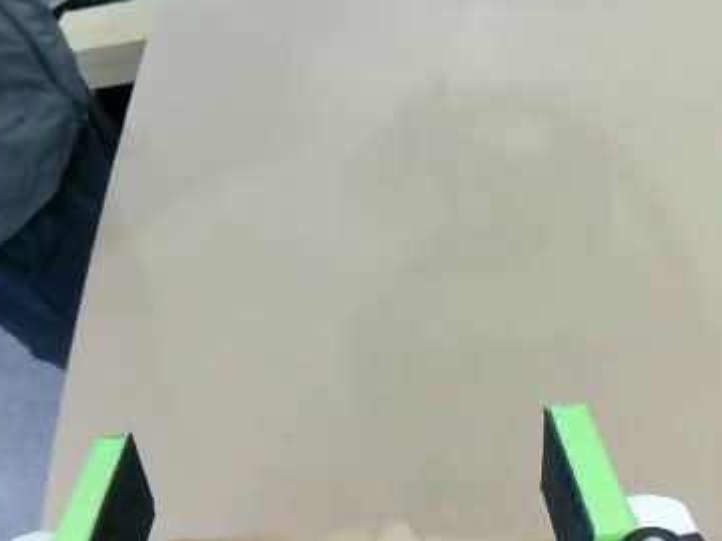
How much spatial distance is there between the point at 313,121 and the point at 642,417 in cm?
33.8

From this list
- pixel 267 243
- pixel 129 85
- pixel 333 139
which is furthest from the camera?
pixel 129 85

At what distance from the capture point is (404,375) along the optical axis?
0.474 meters

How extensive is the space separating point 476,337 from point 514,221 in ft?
0.307

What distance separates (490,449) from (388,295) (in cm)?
12.8

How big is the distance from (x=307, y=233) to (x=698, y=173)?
30.2 cm

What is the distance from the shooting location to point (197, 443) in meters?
0.468

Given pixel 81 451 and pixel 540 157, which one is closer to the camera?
pixel 81 451

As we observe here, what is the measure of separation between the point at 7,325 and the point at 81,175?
9.67 inches

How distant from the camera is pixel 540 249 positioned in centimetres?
50.3

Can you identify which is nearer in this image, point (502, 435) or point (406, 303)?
point (502, 435)

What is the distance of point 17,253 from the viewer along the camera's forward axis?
28.94 inches

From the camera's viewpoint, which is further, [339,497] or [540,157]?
[540,157]

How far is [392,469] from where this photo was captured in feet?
1.463

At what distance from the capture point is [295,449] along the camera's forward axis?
459 mm

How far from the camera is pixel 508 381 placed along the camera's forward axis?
0.463 metres

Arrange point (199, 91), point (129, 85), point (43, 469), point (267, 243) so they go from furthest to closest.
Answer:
1. point (129, 85)
2. point (43, 469)
3. point (199, 91)
4. point (267, 243)

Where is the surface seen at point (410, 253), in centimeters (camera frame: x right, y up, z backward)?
(3.5, 1.2, -51.4)

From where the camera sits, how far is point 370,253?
0.518 meters

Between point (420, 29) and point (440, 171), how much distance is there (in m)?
0.153

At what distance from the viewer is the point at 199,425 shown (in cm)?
47.4

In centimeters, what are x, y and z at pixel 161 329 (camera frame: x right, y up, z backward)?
(-14.3, -4.3, -51.0)

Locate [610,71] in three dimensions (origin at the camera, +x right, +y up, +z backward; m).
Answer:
(0.209, 0.164, -0.567)
